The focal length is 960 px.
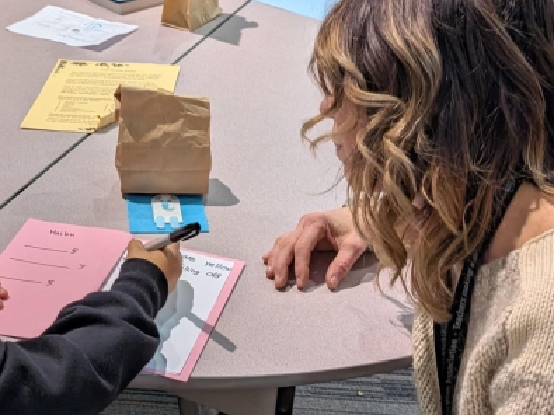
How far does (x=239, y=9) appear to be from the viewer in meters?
2.19

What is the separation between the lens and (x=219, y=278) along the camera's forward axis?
4.29 feet

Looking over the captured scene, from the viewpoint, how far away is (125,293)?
3.79ft

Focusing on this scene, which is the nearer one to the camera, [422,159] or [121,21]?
[422,159]

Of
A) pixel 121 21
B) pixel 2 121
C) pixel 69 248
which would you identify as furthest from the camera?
pixel 121 21

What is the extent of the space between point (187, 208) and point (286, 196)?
16cm

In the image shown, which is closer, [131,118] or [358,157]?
[358,157]

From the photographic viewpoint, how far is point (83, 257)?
1.32 metres

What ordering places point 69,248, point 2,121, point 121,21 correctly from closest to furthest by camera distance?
point 69,248
point 2,121
point 121,21

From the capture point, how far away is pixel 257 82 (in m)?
1.85

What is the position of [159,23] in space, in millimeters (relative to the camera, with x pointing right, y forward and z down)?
(-260, 2105, -412)

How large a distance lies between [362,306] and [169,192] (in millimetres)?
355

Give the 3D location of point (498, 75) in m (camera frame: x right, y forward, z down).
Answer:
(0.21, 0.96, -0.13)

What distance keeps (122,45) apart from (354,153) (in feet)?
3.46

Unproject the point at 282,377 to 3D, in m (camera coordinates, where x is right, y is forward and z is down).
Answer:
(0.00, 1.16, 0.20)

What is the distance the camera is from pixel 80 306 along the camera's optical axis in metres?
1.14

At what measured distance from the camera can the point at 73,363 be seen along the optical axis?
105 cm

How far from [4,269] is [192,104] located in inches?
14.3

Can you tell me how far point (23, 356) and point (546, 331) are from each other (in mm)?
521

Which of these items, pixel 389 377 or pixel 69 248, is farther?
pixel 389 377

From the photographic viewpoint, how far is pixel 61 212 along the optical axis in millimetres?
1409

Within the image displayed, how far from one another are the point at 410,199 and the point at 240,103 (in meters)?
0.82

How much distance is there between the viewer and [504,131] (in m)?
0.97
